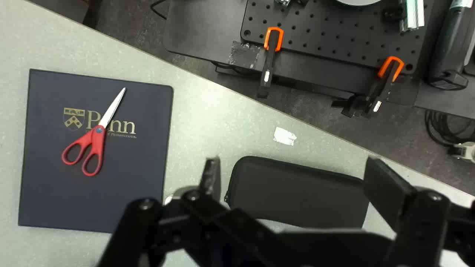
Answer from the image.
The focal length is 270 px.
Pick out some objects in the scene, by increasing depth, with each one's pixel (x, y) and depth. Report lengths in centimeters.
orange black clamp: [274, 36], 45.7 cm
black perforated metal plate: [332, 29], 45.9 cm
black zippered case: [264, 188], 46.4 cm
white paper scrap: [282, 135], 50.2 cm
red scissors: [95, 137], 50.3 cm

